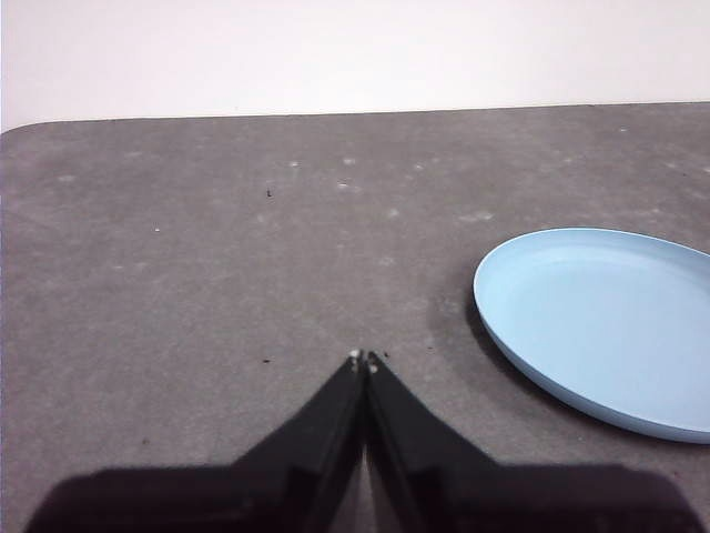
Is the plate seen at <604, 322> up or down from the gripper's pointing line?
Down
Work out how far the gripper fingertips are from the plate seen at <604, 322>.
Roughly 26.1 cm
